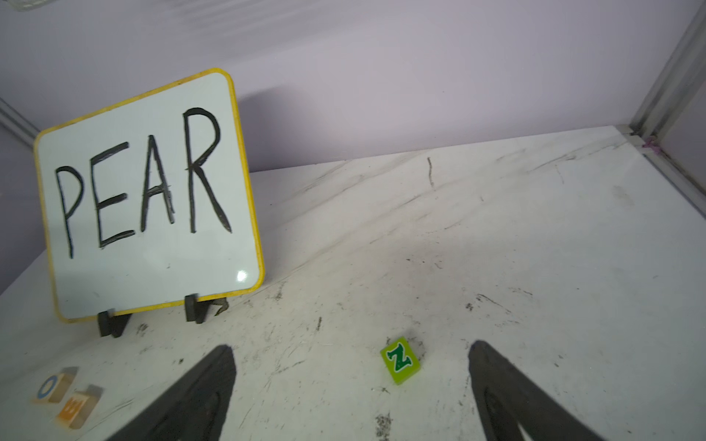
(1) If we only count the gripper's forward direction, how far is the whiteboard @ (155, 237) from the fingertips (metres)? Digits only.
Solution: 0.230
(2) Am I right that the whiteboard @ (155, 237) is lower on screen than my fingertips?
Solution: no
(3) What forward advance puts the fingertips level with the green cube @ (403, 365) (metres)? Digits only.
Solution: 0.090
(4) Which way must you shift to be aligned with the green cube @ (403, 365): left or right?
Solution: right
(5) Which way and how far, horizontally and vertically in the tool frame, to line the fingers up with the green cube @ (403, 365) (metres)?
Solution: right 0.051; down 0.138
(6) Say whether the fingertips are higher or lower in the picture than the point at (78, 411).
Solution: higher
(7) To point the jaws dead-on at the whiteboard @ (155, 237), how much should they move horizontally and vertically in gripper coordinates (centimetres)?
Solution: left 27.1; down 9.2
